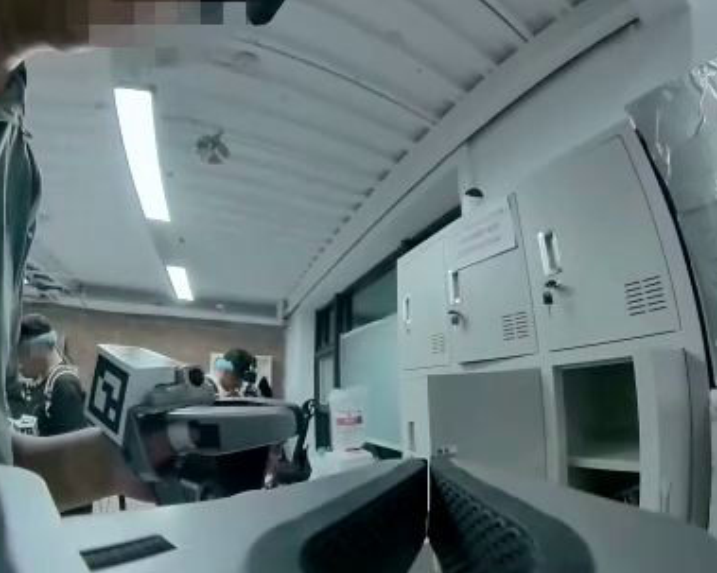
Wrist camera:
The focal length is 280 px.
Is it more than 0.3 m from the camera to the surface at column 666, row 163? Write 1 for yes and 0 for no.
1

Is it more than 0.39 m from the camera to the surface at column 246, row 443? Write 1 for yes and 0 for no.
0

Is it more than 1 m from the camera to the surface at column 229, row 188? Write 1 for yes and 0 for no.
1

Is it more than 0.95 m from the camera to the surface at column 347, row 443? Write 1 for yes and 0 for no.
1

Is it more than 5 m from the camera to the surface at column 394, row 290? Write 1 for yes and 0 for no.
0

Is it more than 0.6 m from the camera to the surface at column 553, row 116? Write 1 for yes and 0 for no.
1

